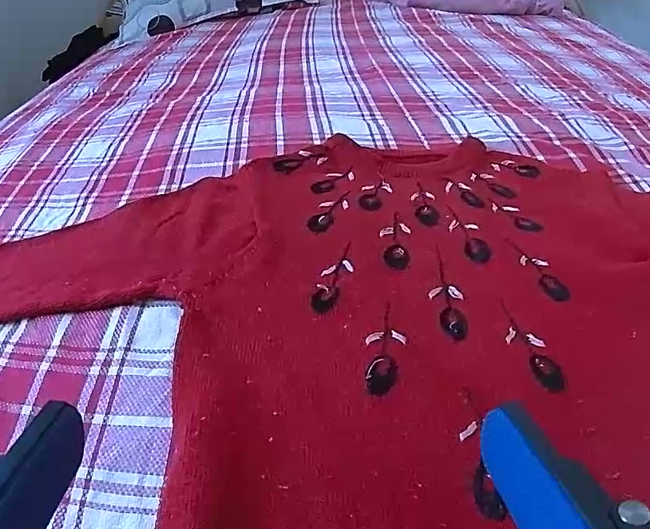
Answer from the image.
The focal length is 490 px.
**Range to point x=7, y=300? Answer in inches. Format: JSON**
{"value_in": 13.7}

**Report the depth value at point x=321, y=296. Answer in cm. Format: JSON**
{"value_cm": 33.6}

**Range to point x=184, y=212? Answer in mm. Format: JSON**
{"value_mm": 442}

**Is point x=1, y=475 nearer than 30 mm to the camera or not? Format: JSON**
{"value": false}

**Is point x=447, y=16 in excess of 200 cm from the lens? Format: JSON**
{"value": false}

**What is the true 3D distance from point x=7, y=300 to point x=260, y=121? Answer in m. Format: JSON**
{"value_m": 0.377}

